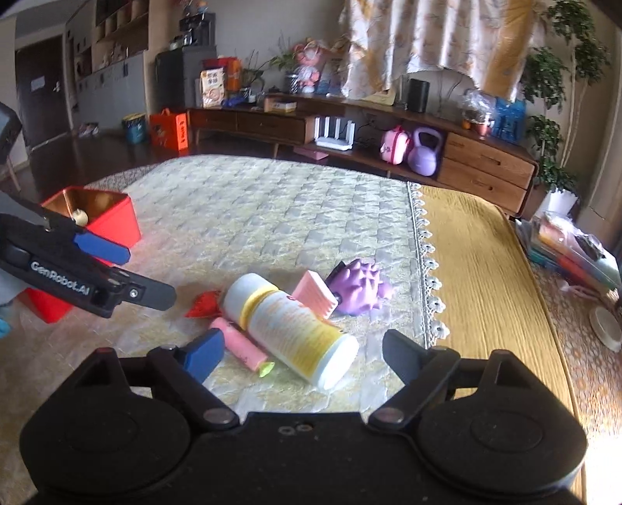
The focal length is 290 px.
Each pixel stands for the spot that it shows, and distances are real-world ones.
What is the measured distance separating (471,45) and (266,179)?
58.37 inches

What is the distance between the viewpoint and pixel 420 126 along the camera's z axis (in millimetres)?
1388

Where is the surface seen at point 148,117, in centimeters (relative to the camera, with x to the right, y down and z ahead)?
(-157.9, -149.8, 233.4)

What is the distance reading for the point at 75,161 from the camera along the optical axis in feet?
7.274

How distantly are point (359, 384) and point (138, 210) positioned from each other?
0.406 metres

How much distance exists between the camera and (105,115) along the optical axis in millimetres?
2754

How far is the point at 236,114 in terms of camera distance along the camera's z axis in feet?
6.067

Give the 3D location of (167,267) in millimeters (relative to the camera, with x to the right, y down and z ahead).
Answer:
(-158, 1, 306)

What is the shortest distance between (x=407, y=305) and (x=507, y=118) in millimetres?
1689

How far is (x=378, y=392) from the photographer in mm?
205

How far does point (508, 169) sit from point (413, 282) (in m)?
1.349

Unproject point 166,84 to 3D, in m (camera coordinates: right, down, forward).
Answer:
(-1.240, -1.628, 2.007)

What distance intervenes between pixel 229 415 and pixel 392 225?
37.9cm

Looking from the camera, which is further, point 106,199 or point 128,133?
point 128,133

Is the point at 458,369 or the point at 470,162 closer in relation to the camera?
the point at 458,369

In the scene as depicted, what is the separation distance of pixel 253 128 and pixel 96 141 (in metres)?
2.520

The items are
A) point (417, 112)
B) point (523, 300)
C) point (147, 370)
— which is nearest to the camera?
point (147, 370)

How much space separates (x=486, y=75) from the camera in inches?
43.65

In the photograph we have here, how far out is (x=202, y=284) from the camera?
0.939 feet

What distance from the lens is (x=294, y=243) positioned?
1.153 ft

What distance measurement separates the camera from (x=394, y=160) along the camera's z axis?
1.513 meters

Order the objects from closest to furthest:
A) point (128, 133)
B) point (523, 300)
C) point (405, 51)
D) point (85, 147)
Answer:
point (523, 300) → point (405, 51) → point (128, 133) → point (85, 147)

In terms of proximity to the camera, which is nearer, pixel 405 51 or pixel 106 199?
pixel 106 199
